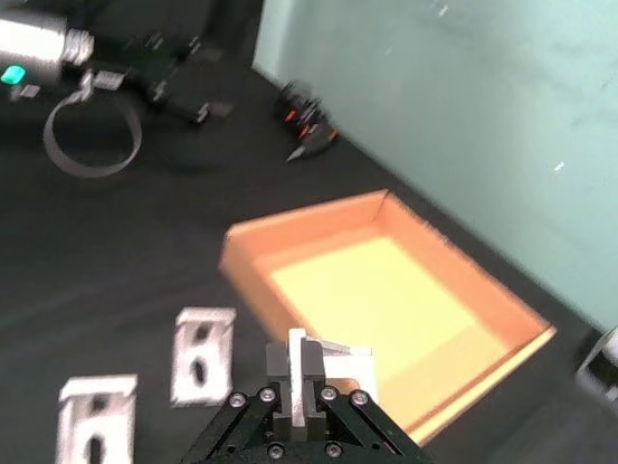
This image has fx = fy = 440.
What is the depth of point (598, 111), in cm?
63.7
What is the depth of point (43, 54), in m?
0.352
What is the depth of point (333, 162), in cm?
59.6
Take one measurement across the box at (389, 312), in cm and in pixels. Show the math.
Actual size ≈ 20.5 cm
Edge pixels: (272, 216), (485, 391)
Size in pixels = √((485 - 272)² + (391 - 216)²) = 276 px
